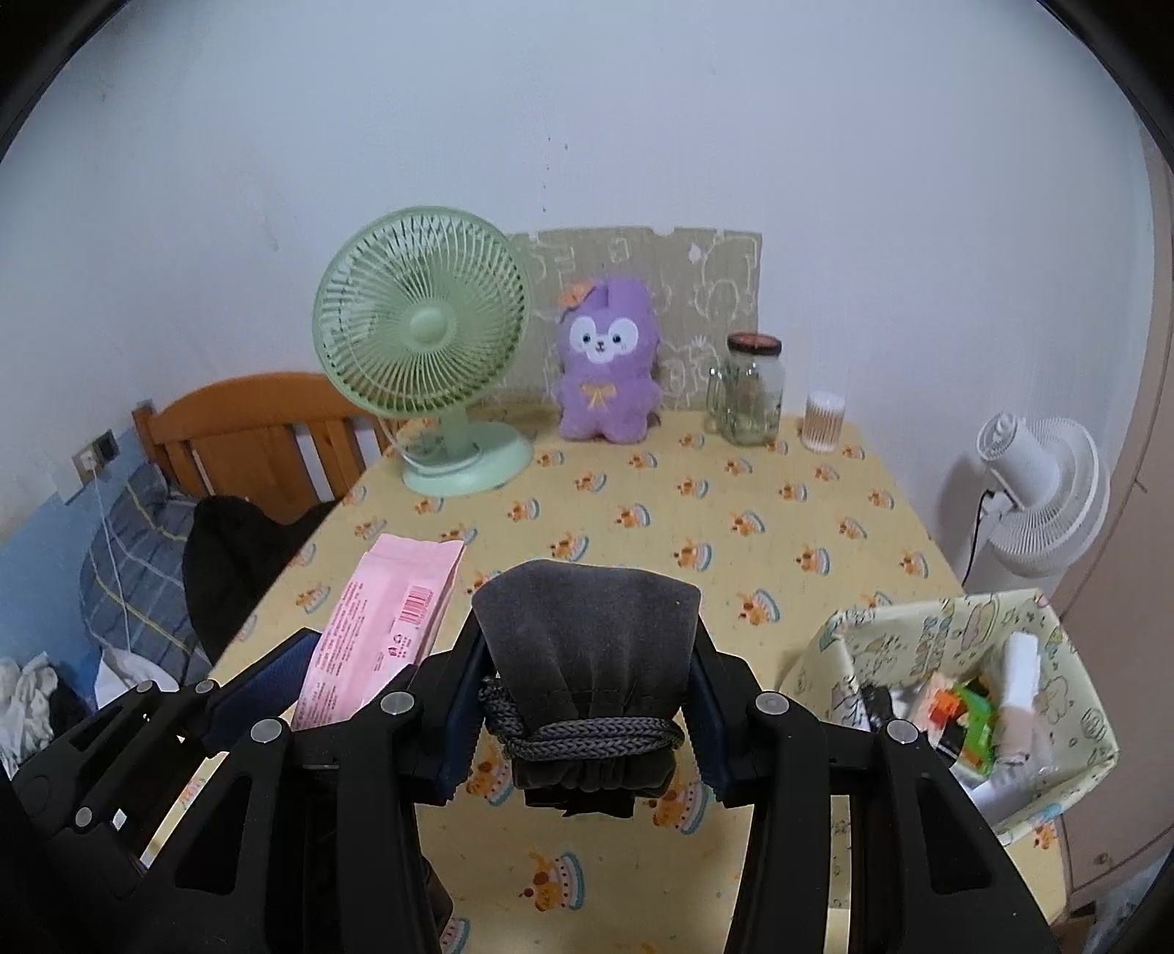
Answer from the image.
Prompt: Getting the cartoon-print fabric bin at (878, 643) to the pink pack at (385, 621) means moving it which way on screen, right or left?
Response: Left.

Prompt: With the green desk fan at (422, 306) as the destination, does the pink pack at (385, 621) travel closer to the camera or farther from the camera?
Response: Farther.

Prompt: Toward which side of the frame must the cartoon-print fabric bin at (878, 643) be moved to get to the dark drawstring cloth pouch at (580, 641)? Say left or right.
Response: Left.

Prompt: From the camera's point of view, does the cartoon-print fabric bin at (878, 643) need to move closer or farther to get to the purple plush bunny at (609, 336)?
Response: Farther.

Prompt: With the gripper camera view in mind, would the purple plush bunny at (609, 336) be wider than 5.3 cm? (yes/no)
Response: Yes.

